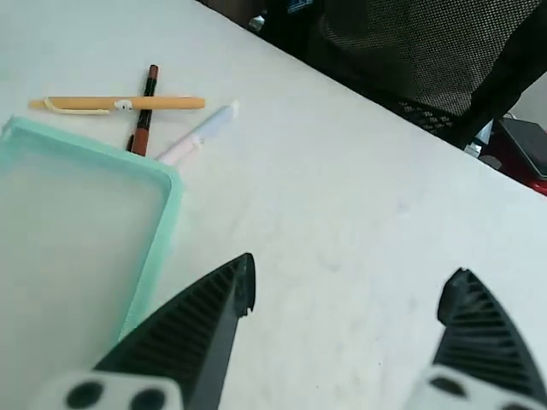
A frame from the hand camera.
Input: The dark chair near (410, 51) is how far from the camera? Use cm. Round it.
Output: Roughly 59cm from the viewpoint.
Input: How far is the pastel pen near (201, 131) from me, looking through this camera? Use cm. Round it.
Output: It's about 35cm away.
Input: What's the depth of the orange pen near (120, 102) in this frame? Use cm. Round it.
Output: The depth is 33cm.
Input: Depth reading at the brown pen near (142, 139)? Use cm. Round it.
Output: Close to 31cm.
